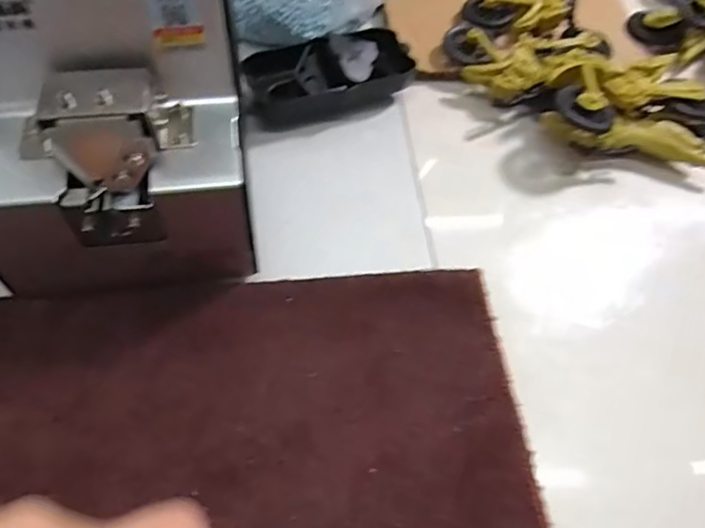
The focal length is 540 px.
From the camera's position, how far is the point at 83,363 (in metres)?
0.257

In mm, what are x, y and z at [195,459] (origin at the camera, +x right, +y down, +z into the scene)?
(-70, 87, 237)

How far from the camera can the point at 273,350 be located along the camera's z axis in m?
0.265

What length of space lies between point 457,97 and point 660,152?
13.2cm

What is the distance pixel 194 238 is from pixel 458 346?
5.49 inches

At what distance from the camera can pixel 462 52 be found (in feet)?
1.242

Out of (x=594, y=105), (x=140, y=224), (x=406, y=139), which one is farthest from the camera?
(x=406, y=139)

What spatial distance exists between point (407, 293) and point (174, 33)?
165mm

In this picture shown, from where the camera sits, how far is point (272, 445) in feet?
0.800

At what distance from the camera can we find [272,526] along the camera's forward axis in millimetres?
229

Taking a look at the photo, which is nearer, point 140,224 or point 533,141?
point 140,224

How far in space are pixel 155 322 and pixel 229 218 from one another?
2.82 inches

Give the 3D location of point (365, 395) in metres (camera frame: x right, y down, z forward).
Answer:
(0.006, 0.063, 0.258)

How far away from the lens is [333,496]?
0.234 m

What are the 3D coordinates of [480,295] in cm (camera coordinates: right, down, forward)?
(6.7, 1.6, 28.6)

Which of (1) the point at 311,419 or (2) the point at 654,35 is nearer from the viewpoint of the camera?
(1) the point at 311,419

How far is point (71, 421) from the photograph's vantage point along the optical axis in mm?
241

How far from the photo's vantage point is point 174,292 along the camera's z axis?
0.923 feet

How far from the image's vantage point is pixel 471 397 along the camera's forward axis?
0.258 meters

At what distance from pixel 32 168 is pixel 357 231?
17.3cm

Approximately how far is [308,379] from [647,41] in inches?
14.55

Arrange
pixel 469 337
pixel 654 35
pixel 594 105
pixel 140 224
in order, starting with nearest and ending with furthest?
pixel 140 224, pixel 469 337, pixel 594 105, pixel 654 35

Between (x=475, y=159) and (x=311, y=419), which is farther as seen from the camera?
(x=475, y=159)
